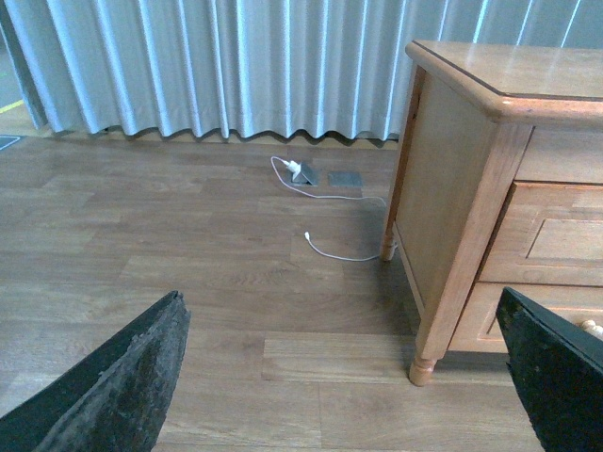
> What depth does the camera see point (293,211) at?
Depth: 116.8 centimeters.
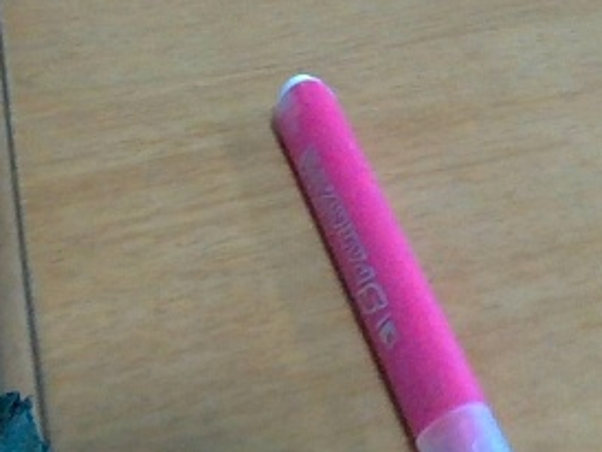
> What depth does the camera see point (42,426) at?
Depth: 17.2 centimeters.
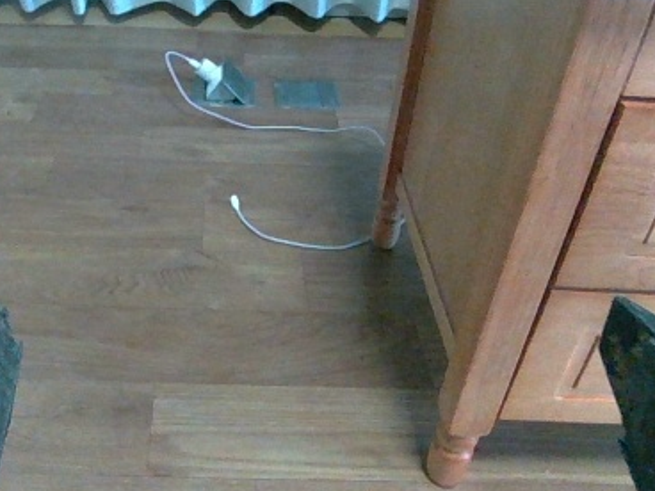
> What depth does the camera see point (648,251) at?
Depth: 52.5 centimeters.
